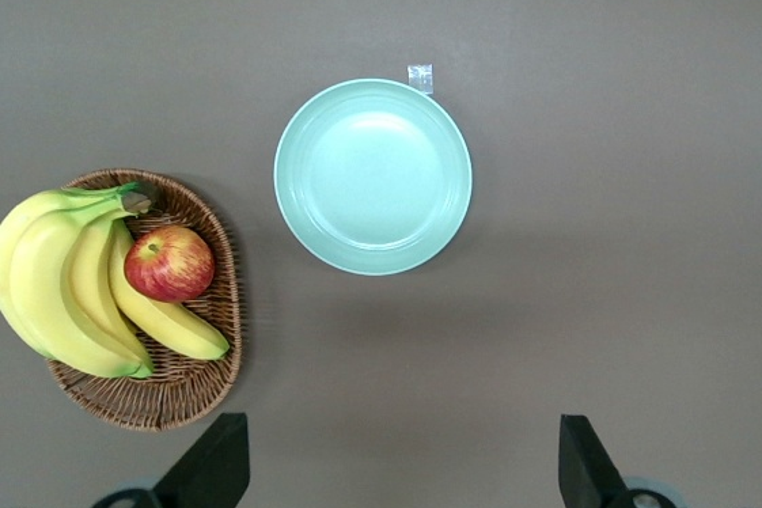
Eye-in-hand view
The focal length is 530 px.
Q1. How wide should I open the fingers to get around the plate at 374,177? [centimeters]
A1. 19.9 centimeters

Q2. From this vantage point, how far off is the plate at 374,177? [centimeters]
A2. 54.9 centimeters

